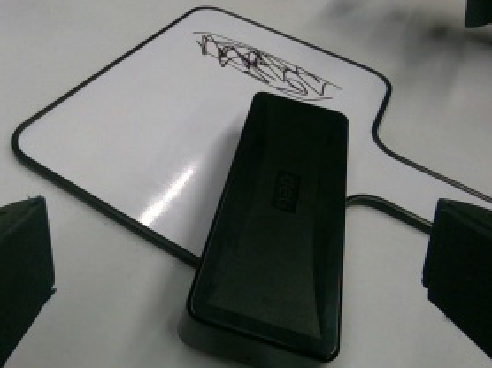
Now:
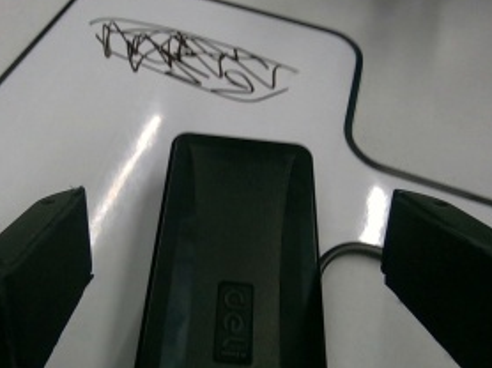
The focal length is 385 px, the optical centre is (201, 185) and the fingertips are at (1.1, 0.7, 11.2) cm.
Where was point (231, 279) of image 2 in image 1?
[286, 170]
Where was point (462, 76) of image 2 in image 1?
[469, 116]
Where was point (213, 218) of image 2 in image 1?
[277, 138]
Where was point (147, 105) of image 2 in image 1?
[228, 88]
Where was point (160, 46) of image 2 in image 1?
[242, 55]
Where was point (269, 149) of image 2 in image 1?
[320, 111]
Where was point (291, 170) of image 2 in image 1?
[332, 125]
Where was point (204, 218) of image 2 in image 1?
[271, 136]
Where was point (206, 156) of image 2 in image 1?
[276, 105]
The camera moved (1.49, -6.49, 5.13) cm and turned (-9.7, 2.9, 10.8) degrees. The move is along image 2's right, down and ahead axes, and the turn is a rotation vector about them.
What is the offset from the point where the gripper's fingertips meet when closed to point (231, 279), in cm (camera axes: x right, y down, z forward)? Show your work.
Match in image 1: (286, 170)
Lens distortion: small
Without the rotation = (286, 170) rotated by (9.7, -2.9, -10.8) degrees = (257, 90)
Parallax in y = 90 - 279 = -189 px
Pixels from centre = 90 - 185 = -95 px
Depth = (focal length * move down - pixels from centre * move ahead) / parallax = (385 * (-6.49) - (-95) * 5.13) / (-189) = (-2498.65 - (-487.35)) / (-189) = -2011.3 / (-189) = 10.6 cm
Right of the camera = (x - centre x) * depth / focal length = (231 - 201) * 10.6 / 385 = 0.8 cm
Down from the camera = (y - centre y) * depth / focal length = (279 - 185) * 10.6 / 385 = 2.6 cm
From the fingertips = (right, down, depth) - fingertips = (0.8, 2.6, 10.6) - (1.1, 0.7, 11.2) = (-0.3, 1.9, -0.6) cm
Is that point where the fingertips would close? maybe
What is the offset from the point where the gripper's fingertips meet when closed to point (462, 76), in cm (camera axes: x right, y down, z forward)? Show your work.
Match in image 1: (469, 116)
Lens distortion: small
Without the rotation = (469, 116) rotated by (9.7, -2.9, -10.8) degrees = (431, 0)
Parallax in y = 0 - 76 = -76 px
Pixels from centre = 0 - 185 = -185 px
Depth = (focal length * move down - pixels from centre * move ahead) / parallax = (385 * (-6.49) - (-185) * 5.13) / (-76) = (-2498.65 - (-949.05)) / (-76) = -1549.6 / (-76) = 20.4 cm
Right of the camera ~ 14.0 cm
Down from the camera ~ -5.8 cm
From the fingertips = (right, down, depth) - fingertips = (14.0, -5.8, 20.4) - (1.1, 0.7, 11.2) = (12.9, -6.5, 9.2) cm
Is that point where the fingertips would close? no
